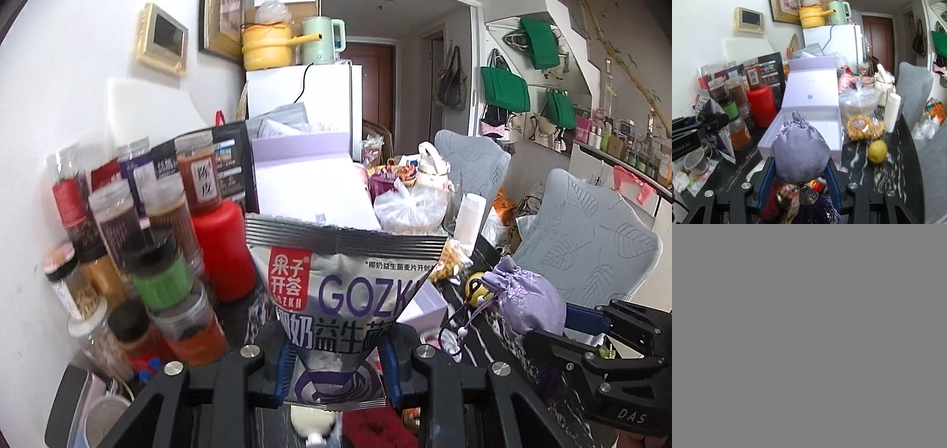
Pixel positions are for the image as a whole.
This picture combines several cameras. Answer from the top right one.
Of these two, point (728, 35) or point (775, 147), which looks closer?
point (775, 147)

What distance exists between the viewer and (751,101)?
448mm

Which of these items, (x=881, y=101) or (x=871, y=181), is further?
(x=881, y=101)

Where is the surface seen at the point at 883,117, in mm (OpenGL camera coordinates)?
(308, -16, -488)

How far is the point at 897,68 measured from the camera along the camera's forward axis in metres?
2.946

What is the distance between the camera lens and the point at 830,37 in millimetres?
987

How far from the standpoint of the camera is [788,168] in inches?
4.01

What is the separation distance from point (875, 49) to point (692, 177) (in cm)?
423.4

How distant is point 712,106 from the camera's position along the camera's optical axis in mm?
135

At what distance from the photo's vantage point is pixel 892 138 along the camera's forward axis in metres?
0.371

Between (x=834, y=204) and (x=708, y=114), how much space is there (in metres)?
0.171

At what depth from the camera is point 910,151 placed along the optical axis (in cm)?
30.7

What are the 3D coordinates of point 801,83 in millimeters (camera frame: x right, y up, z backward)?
(-31, 126, -562)

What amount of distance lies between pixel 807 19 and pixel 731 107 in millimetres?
1012

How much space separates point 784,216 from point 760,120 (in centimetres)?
36.5

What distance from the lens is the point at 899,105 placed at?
0.415m

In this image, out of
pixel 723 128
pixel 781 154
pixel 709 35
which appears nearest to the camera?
pixel 781 154
